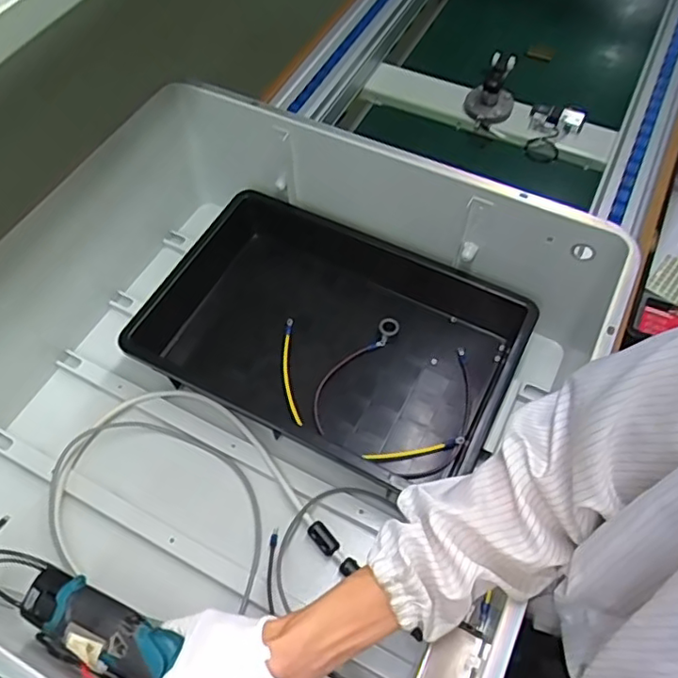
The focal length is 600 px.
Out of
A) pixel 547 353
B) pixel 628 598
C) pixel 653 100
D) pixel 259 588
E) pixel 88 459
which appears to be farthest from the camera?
pixel 653 100

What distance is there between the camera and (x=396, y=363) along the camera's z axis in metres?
0.767

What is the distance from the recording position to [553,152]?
4.129ft

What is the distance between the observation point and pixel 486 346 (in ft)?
2.598

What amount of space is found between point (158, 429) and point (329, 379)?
8.77 inches

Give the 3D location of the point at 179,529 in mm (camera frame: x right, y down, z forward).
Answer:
(-182, 217, 680)

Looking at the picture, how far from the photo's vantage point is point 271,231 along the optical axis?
855 millimetres

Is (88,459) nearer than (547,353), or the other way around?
(88,459)

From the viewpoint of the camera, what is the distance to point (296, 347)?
788 mm

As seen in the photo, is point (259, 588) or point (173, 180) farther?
point (173, 180)

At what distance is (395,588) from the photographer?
422 mm

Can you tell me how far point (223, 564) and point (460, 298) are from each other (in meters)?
0.433

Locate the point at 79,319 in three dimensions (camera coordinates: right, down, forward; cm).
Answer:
(-36.9, -2.7, 84.9)

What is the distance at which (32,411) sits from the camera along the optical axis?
765 millimetres

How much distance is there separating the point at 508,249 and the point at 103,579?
609 mm

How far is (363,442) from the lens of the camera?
72.2 centimetres

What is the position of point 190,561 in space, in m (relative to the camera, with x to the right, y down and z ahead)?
(-0.165, 0.247, 0.663)

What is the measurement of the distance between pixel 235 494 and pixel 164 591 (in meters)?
0.128

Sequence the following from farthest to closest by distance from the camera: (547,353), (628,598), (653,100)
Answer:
(653,100), (547,353), (628,598)

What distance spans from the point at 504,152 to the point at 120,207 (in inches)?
34.14

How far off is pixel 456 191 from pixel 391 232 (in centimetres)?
13.0

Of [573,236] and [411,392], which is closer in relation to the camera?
[573,236]

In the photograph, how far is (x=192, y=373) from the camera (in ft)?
2.317
